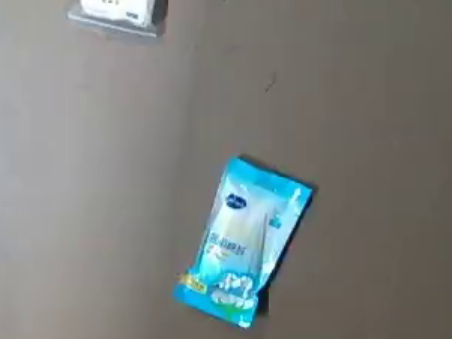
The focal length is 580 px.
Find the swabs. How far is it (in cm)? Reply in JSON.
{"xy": [245, 239], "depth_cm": 63.6}
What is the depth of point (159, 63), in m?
0.611
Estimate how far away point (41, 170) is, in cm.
65.4
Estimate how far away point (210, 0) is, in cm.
59.0
